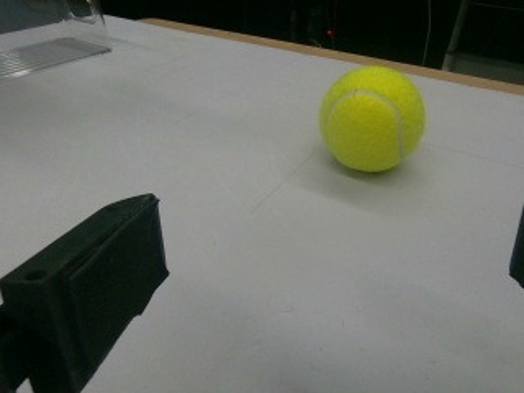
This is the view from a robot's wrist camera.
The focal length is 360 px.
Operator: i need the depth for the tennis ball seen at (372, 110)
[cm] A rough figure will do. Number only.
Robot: 20
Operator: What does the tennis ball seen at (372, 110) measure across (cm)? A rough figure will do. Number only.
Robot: 6
